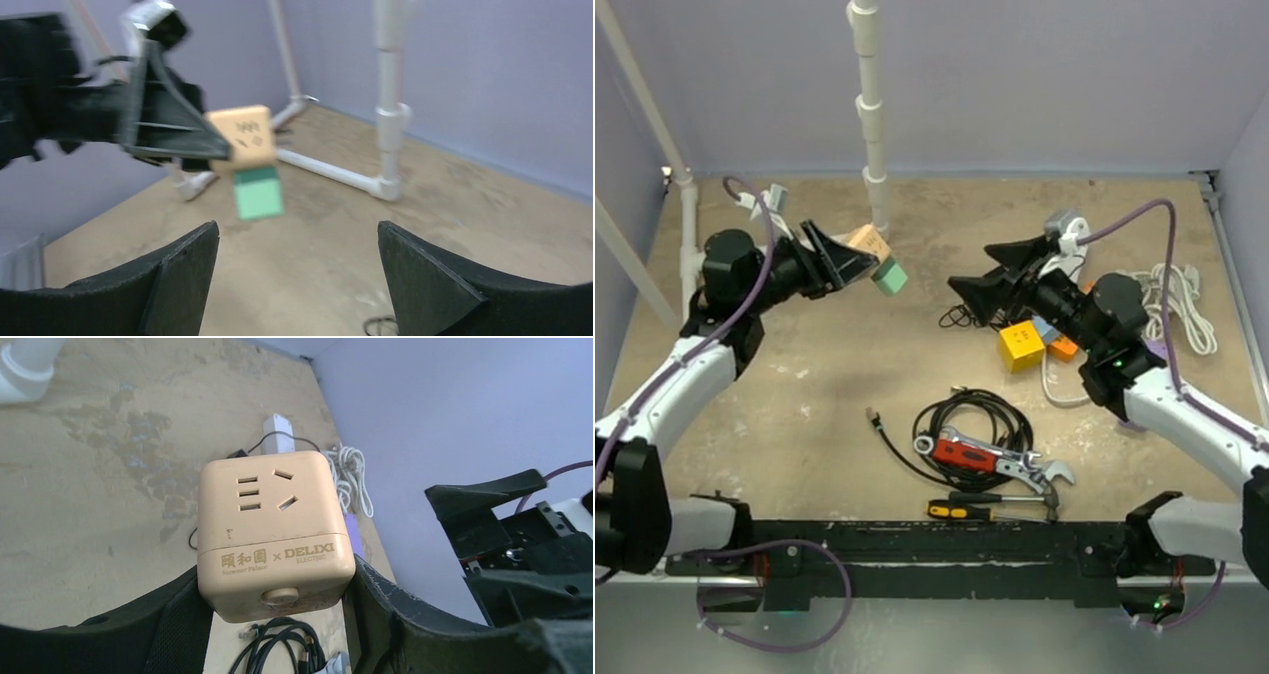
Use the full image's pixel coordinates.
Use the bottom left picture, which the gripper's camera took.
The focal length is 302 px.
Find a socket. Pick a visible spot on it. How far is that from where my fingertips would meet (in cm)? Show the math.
Where the fingertips would meet: pixel (284, 558), depth ≈ 14.8 cm
Socket: pixel (273, 527), depth ≈ 10.8 cm
Ahead = object depth - fingertip depth = 10.8 - 14.8 = -4.0 cm
Right of the fingertips ≈ -0.2 cm
Down from the fingertips ≈ -1.8 cm
Total distance = sqrt(ahead^2 + right^2 + down^2) = sqrt((-4.0)^2 + (-0.2)^2 + (-1.8)^2) = 4.4 cm
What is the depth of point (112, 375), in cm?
35.9
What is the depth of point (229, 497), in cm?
11.4
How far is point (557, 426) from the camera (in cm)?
60.8
